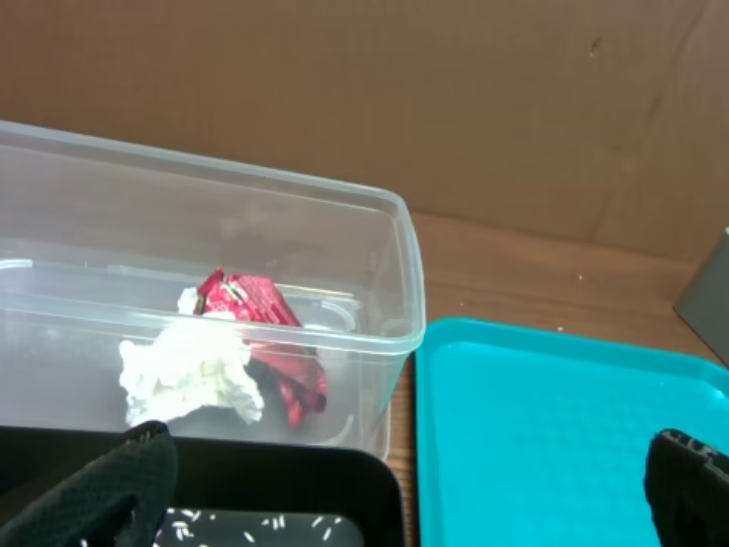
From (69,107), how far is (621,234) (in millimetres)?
684

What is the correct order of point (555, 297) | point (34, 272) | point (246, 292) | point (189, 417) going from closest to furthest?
point (189, 417) < point (246, 292) < point (34, 272) < point (555, 297)

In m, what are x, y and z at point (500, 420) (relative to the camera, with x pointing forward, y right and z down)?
(0.331, 0.094, 0.101)

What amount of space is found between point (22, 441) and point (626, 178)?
62.8 centimetres

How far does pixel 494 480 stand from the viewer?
287mm

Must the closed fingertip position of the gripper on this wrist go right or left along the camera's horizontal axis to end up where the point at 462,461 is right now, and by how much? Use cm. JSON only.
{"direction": "right", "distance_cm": 5.2}

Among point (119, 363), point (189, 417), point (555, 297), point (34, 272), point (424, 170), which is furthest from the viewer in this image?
point (424, 170)

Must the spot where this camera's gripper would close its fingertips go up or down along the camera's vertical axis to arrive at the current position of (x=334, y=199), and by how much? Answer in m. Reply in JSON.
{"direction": "up", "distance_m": 0.088}

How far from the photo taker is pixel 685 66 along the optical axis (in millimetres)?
516

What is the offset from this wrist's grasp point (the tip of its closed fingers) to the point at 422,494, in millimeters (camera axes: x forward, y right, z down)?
(164, 23, 83)

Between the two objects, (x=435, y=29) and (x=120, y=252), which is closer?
(x=120, y=252)

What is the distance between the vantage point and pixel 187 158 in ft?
1.178

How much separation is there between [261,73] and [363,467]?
17.55 inches

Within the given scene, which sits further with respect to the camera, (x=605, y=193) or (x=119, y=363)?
(x=605, y=193)

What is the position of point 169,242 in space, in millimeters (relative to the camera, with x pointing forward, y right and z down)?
(390, -147, -24)

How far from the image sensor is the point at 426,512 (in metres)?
0.252

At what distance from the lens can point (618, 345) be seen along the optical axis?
40.4cm

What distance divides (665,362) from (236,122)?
50.4 centimetres

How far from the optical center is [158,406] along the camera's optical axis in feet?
0.888

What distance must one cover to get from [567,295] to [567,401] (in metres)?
0.173

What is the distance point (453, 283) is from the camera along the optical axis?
0.482 m

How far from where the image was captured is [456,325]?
1.298 ft

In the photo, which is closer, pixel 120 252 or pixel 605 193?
pixel 120 252

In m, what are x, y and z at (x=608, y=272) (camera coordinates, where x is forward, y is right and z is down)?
(0.567, 0.293, -0.001)

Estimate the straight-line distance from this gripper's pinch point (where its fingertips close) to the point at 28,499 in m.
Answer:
0.059

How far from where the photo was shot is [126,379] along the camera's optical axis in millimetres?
259

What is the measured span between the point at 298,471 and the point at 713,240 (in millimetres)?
657
